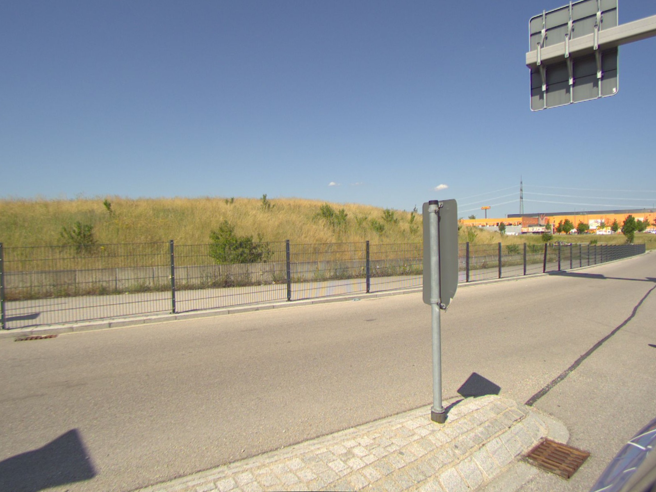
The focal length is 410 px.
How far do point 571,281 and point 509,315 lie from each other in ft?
30.5

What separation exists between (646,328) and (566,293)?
471 centimetres

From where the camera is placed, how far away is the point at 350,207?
36244 millimetres

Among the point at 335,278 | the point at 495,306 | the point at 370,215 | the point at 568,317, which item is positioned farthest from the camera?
the point at 370,215

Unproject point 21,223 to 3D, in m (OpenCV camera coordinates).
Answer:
(-11.66, -0.83, 15.07)

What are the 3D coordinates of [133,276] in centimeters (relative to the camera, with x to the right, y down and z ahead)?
(-572, 87, 1173)

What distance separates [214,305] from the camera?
8.86 meters

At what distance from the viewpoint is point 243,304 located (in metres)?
8.31

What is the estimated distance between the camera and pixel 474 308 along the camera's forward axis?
9003 millimetres

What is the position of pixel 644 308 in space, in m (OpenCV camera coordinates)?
(7.03, 1.35, 9.33)

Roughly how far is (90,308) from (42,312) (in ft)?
2.80

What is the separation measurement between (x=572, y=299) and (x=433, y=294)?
11.8 feet

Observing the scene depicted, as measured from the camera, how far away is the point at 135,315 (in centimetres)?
767

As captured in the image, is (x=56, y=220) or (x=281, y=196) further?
(x=281, y=196)

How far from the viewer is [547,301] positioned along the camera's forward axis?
10.3m

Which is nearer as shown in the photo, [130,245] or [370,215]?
[130,245]

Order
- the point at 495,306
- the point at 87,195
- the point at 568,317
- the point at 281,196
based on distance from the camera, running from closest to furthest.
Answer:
the point at 568,317 < the point at 495,306 < the point at 87,195 < the point at 281,196

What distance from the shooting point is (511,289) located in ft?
41.3

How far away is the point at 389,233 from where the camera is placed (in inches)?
1204

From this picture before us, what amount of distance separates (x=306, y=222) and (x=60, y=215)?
45.5 feet

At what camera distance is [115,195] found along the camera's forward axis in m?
26.4

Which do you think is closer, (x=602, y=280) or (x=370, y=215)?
(x=602, y=280)

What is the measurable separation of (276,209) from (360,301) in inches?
760
